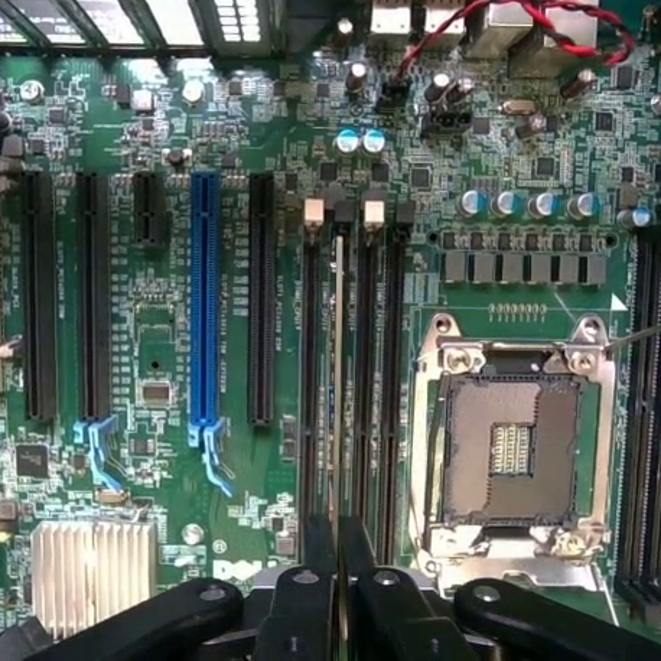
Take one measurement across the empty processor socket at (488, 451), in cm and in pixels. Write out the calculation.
True size ≈ 7.7 cm
Edges: (411, 450), (609, 455)
Apparent size = √((609 − 411)² + (455 − 450)²) = 198 px
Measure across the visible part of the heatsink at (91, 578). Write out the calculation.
True size ≈ 4.6 cm
Edges: (32, 578), (155, 578)
Apparent size = 155 − 32 = 123 px
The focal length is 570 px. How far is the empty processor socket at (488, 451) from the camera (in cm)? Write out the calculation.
Distance from the camera = focal length × true size / apparent size = 570 × 7.7 / 198 = 22.2 cm
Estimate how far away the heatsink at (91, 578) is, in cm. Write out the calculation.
Distance from the camera = focal length × true size / apparent size = 570 × 4.6 / 123 = 21.3 cm
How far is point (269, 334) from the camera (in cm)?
20.8
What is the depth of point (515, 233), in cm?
20.9
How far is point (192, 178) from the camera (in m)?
0.200
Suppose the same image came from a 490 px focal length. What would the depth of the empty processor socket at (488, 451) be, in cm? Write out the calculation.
Distance from the camera = focal length × true size / apparent size = 490 × 7.7 / 198 = 19.1 cm
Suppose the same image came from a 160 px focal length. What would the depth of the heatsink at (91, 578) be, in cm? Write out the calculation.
Distance from the camera = focal length × true size / apparent size = 160 × 4.6 / 123 = 6.0 cm
